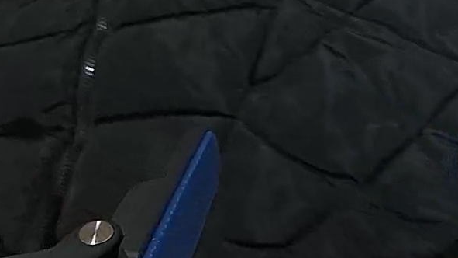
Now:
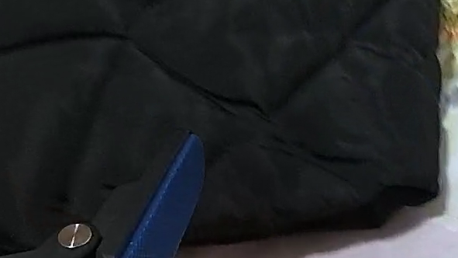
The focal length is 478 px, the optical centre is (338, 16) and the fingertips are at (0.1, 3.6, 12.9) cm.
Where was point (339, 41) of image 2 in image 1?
[418, 128]
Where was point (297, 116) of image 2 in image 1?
[386, 188]
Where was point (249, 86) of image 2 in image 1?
[346, 163]
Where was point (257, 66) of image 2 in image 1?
[352, 147]
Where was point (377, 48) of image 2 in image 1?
[448, 135]
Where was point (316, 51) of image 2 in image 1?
[401, 137]
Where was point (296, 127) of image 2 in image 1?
[386, 196]
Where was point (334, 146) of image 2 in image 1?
[416, 210]
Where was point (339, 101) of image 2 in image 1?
[420, 177]
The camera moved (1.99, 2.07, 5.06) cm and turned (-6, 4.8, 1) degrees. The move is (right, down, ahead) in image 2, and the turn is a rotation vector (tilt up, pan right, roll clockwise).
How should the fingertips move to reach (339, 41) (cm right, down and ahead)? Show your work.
Match in image 1: (418, 128)
Lens distortion: small
With the camera's turn undone = (418, 128) rotated by (6, -4.8, -1) degrees = (378, 74)
Disparity in x = 378 - 339 = 39 px
Pixels from centre = 378 - 338 = 40 px
Depth = (focal length * move right - pixels from centre * move ahead) / disparity = (478 * 1.99 - 40 * 5.06) / 39 = (951.22 - 202.4) / 39 = 748.82 / 39 = 19.2 cm
Right of the camera = (x - centre x) * depth / focal length = (339 - 338) * 19.2 / 478 = 0.0 cm
Down from the camera = (y - centre y) * depth / focal length = (41 - 16) * 19.2 / 478 = 1.0 cm
Offset = (right, down, depth) - fingertips = (0.0, 1.0, 19.2) - (0.1, 3.6, 12.9) = (-0.1, -2.6, 6.3) cm
Between the fingers? no
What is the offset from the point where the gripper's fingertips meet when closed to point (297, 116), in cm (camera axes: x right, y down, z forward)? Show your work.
Match in image 1: (386, 188)
Lens distortion: too large to triangulate
Depth ~ 16.5 cm
Right of the camera = (x - centre x) * depth / focal length = (297 - 338) * 16.5 / 478 = -1.4 cm
Down from the camera = (y - centre y) * depth / focal length = (116 - 16) * 16.5 / 478 = 3.5 cm
Offset = (right, down, depth) - fingertips = (-1.4, 3.5, 16.5) - (0.1, 3.6, 12.9) = (-1.5, -0.1, 3.6) cm
Between the fingers? no
